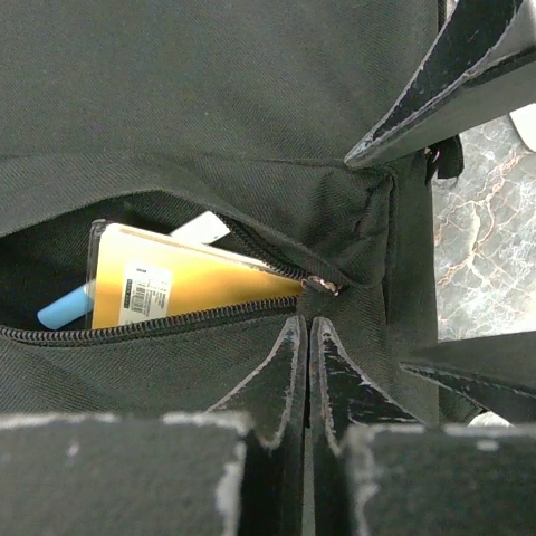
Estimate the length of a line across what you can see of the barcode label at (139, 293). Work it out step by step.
Real span ≈ 2.0 cm
Endpoints: (123, 292), (168, 297)
Apparent span = √((168 - 123)² + (297 - 292)²) = 45 px
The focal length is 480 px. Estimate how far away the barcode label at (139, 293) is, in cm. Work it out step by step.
Distance from the camera = focal length · real span / apparent span = 480 · 2.0 / 45 = 21.3 cm
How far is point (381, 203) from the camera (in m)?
0.197
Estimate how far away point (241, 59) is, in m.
0.215
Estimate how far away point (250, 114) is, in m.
0.213
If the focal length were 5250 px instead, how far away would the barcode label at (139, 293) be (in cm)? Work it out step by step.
Distance from the camera = focal length · real span / apparent span = 5250 · 2.0 / 45 = 233.3 cm
